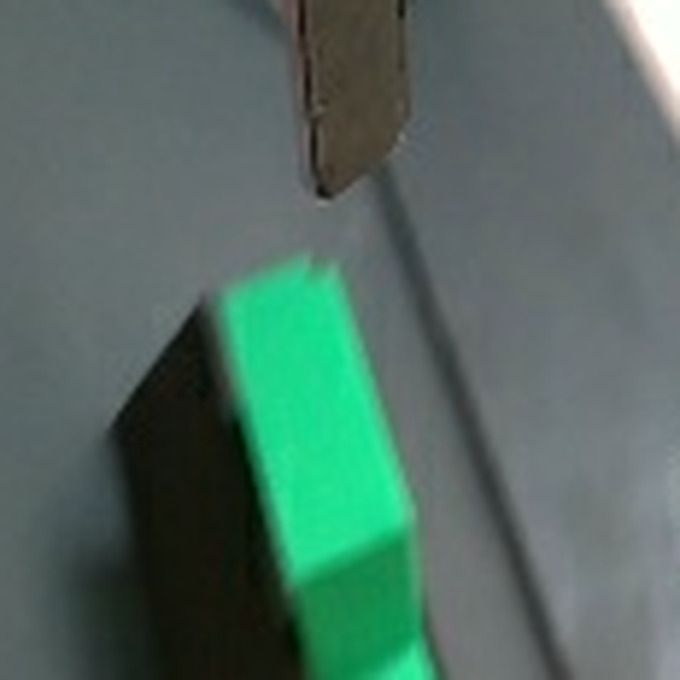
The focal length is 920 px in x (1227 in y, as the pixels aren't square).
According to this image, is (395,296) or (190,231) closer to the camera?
(190,231)

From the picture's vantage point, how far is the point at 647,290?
529 millimetres

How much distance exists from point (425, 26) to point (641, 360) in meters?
0.235

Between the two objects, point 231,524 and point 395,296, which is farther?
point 395,296

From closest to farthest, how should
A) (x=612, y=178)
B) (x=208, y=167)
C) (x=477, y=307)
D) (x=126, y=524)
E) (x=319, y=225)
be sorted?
1. (x=126, y=524)
2. (x=208, y=167)
3. (x=319, y=225)
4. (x=477, y=307)
5. (x=612, y=178)

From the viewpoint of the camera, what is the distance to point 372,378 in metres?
0.449

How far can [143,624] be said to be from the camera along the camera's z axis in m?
0.271

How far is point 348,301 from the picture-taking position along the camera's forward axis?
1.544ft

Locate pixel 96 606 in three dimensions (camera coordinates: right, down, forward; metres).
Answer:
(-0.067, 0.056, 0.262)

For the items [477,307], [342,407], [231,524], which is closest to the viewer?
[342,407]

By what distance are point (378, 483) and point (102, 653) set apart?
92 mm

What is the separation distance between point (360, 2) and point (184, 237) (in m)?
0.248

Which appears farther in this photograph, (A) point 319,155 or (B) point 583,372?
(B) point 583,372

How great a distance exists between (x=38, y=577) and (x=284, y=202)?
0.811 feet

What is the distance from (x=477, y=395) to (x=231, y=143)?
0.162m

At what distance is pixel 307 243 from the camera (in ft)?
1.541

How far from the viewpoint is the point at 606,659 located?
1.407 feet

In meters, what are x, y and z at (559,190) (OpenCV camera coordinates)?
(0.136, -0.069, 0.565)

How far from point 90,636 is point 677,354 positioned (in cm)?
36.7

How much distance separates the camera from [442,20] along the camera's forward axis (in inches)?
25.01

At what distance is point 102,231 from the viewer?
1.156ft

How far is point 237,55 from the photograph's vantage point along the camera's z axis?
0.516 metres

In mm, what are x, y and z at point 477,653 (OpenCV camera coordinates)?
(61, 104, 394)
